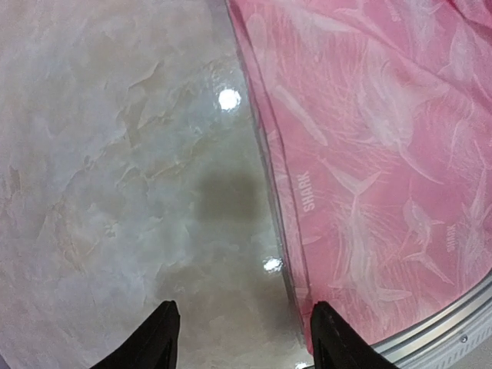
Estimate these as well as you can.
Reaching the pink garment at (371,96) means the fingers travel 0.090 meters right, 0.072 meters up and 0.114 meters forward.
